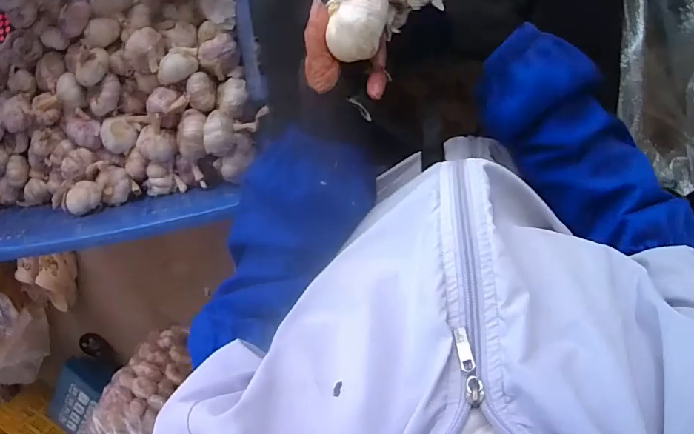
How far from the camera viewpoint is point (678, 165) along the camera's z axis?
44.1cm

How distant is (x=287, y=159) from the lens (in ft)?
1.17

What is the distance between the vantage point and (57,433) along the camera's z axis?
129.7 centimetres

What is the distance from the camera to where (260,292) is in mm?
372

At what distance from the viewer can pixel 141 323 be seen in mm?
1213

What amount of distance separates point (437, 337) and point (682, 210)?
0.24m

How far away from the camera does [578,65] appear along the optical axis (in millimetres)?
308

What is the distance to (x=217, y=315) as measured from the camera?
37.2 cm

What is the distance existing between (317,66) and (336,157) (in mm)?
73

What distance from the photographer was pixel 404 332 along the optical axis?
238 mm

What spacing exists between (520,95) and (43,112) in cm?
60.8

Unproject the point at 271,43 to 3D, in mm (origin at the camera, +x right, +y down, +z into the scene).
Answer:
(-82, -188, 467)

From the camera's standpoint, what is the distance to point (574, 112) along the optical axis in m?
0.31

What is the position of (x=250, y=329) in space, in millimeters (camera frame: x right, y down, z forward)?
(-74, 91, 351)

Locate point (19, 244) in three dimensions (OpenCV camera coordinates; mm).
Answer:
(-390, 52, 448)
